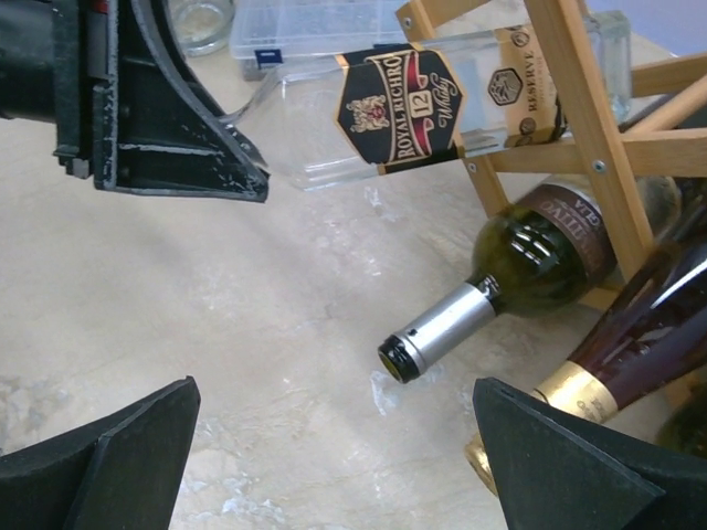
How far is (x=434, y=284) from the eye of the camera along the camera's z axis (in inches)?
15.51

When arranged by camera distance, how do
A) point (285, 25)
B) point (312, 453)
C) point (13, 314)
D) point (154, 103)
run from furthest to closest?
point (285, 25)
point (13, 314)
point (312, 453)
point (154, 103)

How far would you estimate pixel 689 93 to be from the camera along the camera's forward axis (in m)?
0.255

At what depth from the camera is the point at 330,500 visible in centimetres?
32.3

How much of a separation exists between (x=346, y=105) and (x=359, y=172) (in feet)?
0.113

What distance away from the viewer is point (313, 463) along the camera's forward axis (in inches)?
13.18

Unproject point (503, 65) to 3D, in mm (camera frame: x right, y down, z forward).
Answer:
(77, -103, 249)

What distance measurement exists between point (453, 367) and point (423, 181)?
173 millimetres

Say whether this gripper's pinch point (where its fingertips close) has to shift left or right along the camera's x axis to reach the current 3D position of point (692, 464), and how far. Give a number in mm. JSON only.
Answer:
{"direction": "right", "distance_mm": 58}

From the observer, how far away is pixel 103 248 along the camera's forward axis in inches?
16.89

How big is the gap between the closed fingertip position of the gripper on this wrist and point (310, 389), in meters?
0.223

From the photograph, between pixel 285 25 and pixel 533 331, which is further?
pixel 285 25

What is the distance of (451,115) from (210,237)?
0.257 metres

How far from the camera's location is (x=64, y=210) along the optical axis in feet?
1.485

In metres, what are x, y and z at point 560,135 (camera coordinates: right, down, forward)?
(0.115, -0.072, 0.268)

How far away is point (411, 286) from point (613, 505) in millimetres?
320

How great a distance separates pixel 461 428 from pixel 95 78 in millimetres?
307

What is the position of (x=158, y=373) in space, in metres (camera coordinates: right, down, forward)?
(-0.153, 0.086, 0.371)

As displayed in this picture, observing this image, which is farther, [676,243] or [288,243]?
[288,243]

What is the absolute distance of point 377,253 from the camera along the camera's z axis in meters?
0.410

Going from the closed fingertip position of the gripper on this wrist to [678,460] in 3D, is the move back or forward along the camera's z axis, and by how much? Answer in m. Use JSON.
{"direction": "back", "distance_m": 0.070}

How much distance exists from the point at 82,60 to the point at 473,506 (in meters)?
0.340

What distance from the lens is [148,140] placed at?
0.237 m

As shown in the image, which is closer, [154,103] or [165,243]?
[154,103]

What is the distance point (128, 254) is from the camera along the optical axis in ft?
1.393

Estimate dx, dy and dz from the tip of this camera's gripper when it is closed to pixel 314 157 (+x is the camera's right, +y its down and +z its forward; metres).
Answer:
(-0.015, -0.093, 0.101)

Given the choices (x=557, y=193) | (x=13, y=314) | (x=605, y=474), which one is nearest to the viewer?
(x=605, y=474)
